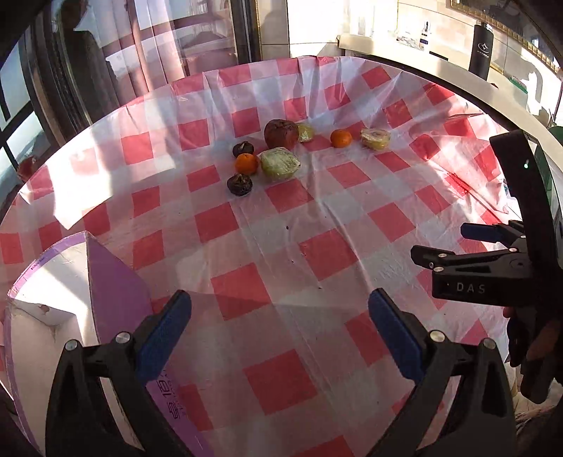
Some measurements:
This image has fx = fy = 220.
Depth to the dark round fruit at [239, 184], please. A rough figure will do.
The dark round fruit at [239, 184] sits about 31 centimetres away.
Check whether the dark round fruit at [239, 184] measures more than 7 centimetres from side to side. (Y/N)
N.
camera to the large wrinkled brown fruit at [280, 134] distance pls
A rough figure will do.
Roughly 35 centimetres.
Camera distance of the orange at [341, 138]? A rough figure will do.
37 centimetres.
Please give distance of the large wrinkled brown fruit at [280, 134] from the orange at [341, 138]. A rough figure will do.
Straight line: 12 centimetres.
